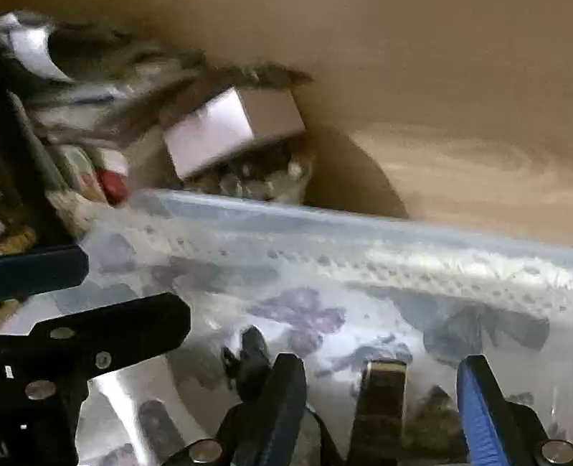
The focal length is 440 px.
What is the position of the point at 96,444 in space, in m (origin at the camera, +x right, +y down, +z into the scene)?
(-0.109, 0.109, 0.205)

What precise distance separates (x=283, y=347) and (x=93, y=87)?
21.7cm

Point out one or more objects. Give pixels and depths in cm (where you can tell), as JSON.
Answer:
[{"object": "bin", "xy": [376, 245]}, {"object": "glossy gold-and-black rectangular block", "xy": [380, 431], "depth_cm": 17.5}]

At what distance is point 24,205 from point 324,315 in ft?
0.759

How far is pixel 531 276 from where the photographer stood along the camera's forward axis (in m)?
0.230

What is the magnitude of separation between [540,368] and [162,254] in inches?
9.71

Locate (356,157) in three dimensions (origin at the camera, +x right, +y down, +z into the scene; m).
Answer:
(0.051, -0.057, 0.327)

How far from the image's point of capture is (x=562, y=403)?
0.566 ft

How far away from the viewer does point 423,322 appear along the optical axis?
0.231 m

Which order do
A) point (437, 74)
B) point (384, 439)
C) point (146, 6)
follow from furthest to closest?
1. point (146, 6)
2. point (437, 74)
3. point (384, 439)

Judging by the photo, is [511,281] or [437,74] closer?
[511,281]

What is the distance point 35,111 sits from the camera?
276mm

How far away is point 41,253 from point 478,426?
0.578 ft

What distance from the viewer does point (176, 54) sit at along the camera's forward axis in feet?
1.103

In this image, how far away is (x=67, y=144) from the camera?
289 mm

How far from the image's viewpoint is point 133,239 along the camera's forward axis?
1.017 ft

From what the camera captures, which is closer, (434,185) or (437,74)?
(437,74)

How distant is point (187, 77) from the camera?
0.304 meters
